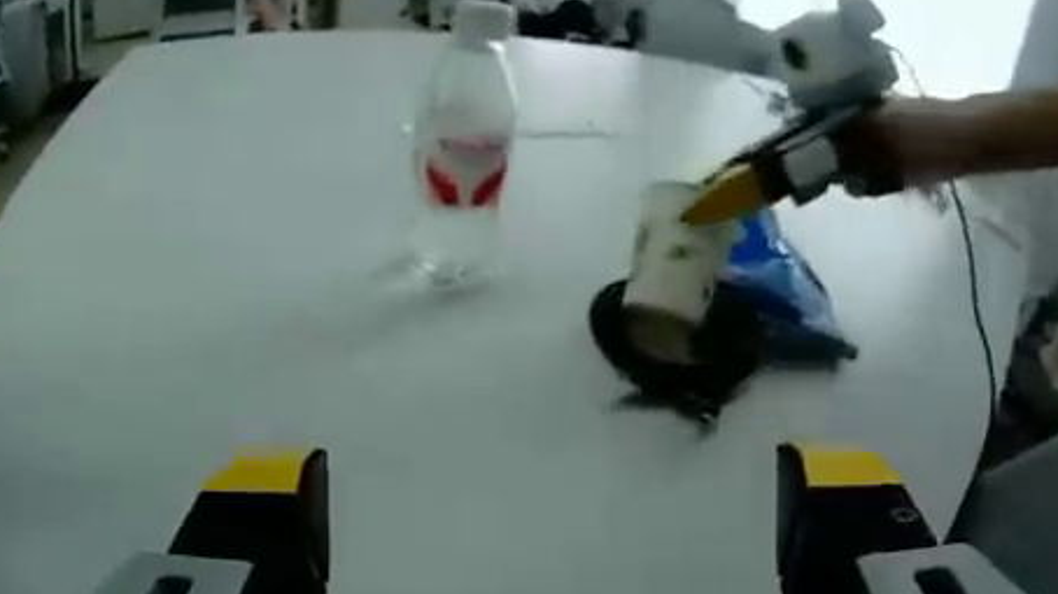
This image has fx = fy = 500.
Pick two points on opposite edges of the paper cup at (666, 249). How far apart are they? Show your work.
True size ≈ 5.7 cm
Edge pixels: (636, 240), (722, 268)
Size in the image = √((722 - 636)² + (268 - 240)²) = 90 px
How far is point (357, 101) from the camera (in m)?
0.575
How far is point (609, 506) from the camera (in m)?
0.209
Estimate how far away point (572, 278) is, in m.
0.357
